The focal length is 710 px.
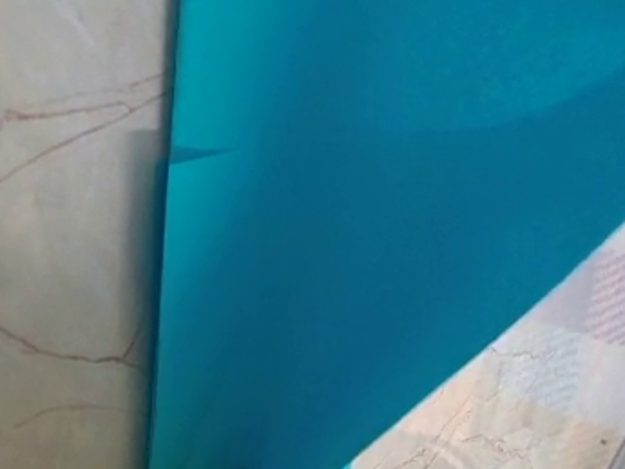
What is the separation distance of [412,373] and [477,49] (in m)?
0.031

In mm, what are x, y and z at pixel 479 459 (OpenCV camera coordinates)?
(46, 62, 197)

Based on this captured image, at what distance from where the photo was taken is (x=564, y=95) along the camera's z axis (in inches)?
2.57

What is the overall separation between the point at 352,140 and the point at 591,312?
9.58 inches

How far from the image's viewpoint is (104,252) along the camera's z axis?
65 millimetres

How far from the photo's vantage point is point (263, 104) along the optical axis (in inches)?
2.72

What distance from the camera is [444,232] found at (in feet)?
0.226

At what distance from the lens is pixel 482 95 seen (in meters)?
0.067

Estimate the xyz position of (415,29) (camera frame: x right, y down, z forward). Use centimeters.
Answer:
(0.9, -1.9, 6.7)

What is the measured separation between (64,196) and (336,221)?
2.7cm

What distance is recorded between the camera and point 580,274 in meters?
0.251

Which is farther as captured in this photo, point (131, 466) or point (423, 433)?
point (423, 433)

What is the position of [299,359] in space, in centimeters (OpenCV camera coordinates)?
(-0.1, 1.3, 7.6)

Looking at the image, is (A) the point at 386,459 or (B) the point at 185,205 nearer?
(B) the point at 185,205

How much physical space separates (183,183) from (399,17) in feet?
0.083

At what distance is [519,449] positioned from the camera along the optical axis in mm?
238

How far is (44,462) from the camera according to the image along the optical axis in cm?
6.3

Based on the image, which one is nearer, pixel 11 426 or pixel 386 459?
pixel 11 426

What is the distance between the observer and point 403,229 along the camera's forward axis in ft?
0.230

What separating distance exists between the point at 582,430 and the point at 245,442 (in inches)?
12.14
